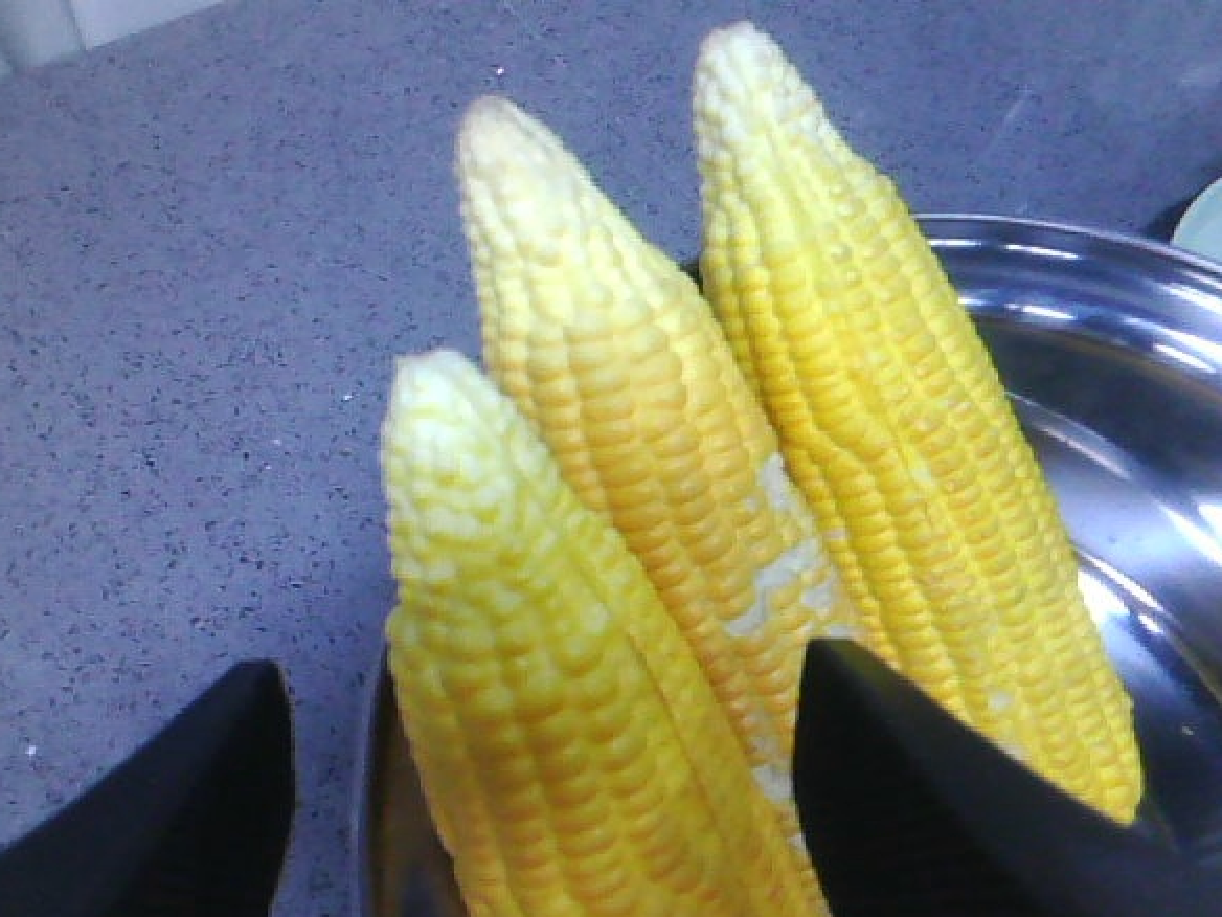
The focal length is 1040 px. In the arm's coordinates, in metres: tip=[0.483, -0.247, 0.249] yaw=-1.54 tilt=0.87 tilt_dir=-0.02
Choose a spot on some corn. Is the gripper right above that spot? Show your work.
Corn: pixel (607, 825)
Going straight down, the gripper lands at: (534, 739)
Error right in the image ~ 0.011 m
Error up in the image ~ -0.008 m
Image right, in the arm's axes = (cos(yaw), sin(yaw)) = (cos(-1.54), sin(-1.54)) = (0.031, -1.000)
Image up, in the arm's axes = (-sin(yaw), cos(yaw)) = (1.000, 0.031)
Move = error right * image right + error up * image up = 0.011 * (0.031, -1.000) + (-0.008) * (1.000, 0.031) = (-0.008, -0.011) m
Target = tip + move = (0.483, -0.247) + (-0.008, -0.011) = (0.475, -0.258) m
Length of the move = sqrt((-0.008)**2 + (-0.011)**2) = 0.014 m
Lined up (within 0.02 m)? 0.014 < 0.02, so yes
